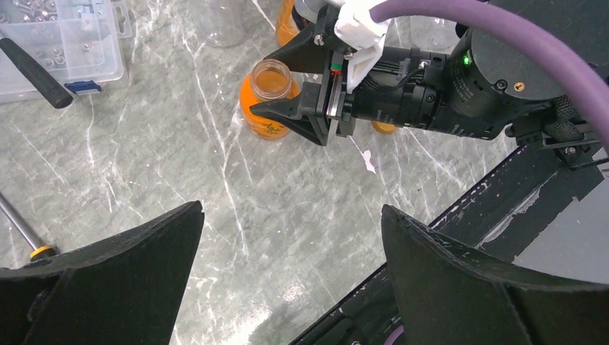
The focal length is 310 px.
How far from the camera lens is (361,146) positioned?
0.419 m

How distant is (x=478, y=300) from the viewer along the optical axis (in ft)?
0.220

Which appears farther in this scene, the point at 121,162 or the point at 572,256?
the point at 572,256

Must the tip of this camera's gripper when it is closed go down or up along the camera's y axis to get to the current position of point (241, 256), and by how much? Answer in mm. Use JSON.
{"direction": "down", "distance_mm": 81}

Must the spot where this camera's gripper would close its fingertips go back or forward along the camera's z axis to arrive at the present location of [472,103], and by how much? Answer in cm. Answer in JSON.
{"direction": "forward", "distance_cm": 2.6}

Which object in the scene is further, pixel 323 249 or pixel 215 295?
pixel 323 249

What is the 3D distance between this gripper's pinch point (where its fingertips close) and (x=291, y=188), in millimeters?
245

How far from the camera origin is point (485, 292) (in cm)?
6.5

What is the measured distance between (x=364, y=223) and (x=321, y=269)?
8.3 cm

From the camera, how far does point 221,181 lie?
1.238 ft

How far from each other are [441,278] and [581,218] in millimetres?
558

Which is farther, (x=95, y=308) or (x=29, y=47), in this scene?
(x=29, y=47)

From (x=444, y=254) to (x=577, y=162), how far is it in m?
0.544

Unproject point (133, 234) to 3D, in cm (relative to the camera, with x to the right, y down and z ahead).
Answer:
(-5.5, 2.0, 10.0)

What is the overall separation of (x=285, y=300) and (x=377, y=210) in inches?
6.47

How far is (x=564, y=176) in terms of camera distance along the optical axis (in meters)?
0.477

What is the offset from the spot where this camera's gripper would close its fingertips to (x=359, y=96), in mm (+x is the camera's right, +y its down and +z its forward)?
(47, -74, 77)

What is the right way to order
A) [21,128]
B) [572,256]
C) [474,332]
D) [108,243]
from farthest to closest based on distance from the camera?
[572,256] > [21,128] > [108,243] > [474,332]

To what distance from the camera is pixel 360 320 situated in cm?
39.3

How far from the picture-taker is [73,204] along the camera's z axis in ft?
1.123

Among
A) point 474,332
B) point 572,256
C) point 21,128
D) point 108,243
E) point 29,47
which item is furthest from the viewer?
point 572,256

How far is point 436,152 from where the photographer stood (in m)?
0.441

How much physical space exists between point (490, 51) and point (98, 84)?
366mm

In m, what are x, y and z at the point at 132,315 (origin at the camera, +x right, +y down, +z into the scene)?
(-0.050, 0.041, 0.089)

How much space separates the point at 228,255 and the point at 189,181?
0.099 m

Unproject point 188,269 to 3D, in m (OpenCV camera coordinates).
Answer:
(-0.049, 0.041, 0.132)

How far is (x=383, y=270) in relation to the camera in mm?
407
